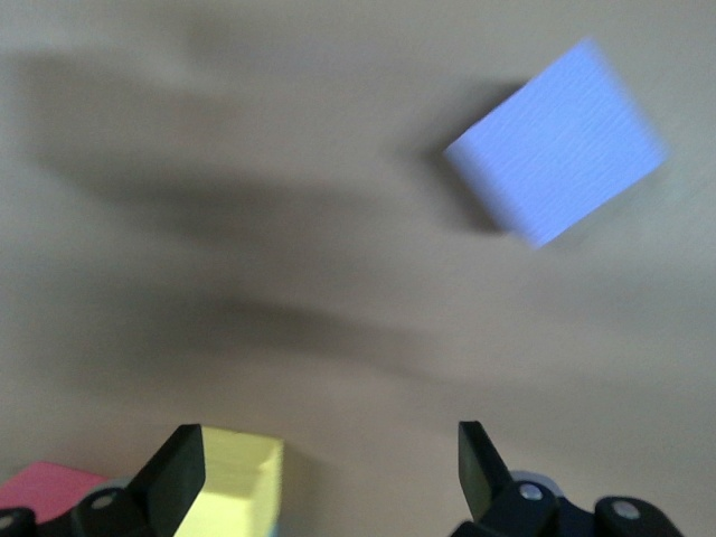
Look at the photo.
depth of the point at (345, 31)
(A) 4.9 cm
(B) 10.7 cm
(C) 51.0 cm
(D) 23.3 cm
(D)
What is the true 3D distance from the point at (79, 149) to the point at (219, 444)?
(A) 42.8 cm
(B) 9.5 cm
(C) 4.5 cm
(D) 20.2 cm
(D)
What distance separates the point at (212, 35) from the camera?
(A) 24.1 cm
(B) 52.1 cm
(A)
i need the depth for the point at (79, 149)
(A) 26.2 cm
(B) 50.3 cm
(A)
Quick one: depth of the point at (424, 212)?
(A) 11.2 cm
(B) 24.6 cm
(B)
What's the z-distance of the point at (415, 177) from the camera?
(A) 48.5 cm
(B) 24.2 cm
(B)
